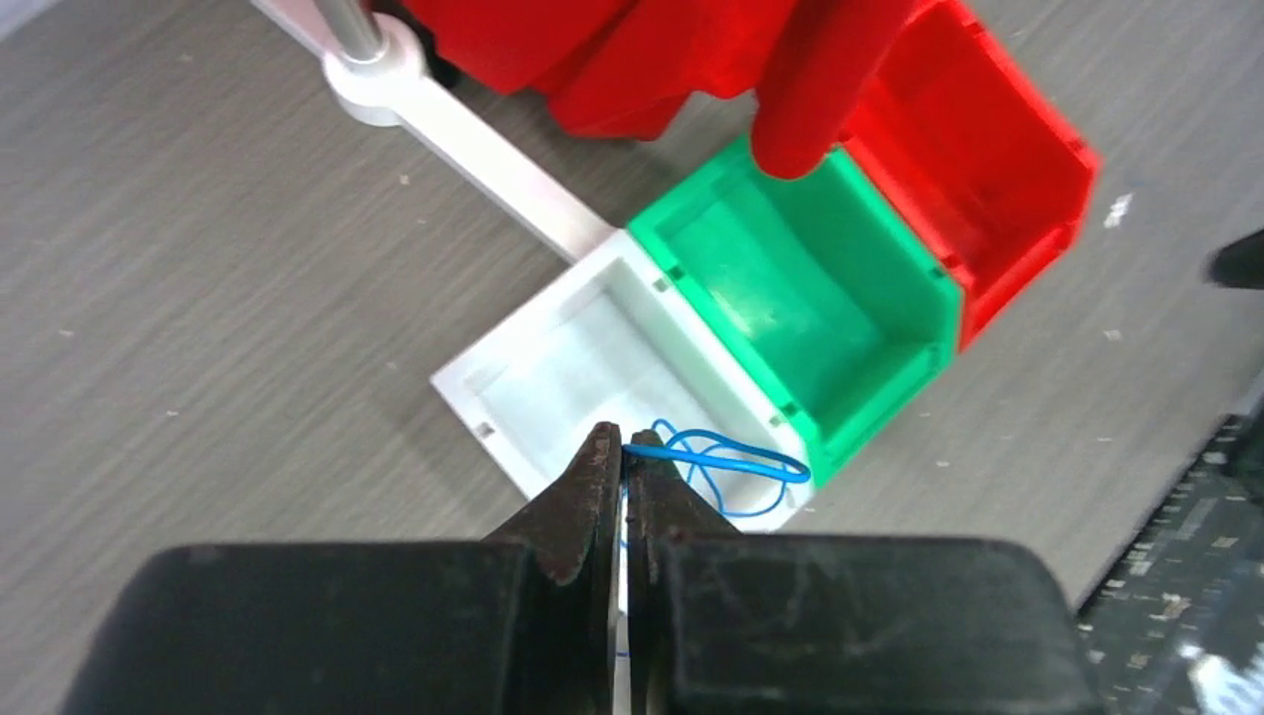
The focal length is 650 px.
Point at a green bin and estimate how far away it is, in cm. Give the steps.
Location: (819, 289)
Edges: (716, 157), (903, 406)
Span in the image = √((903 − 716)² + (406 − 157)²) = 311 px
True span ≈ 17.8 cm
Depth = focal length × true span ÷ span in the image = 650 × 17.8 ÷ 311 = 37.2 cm
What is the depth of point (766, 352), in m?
0.404
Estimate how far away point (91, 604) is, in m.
0.339
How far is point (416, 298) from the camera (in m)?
0.381
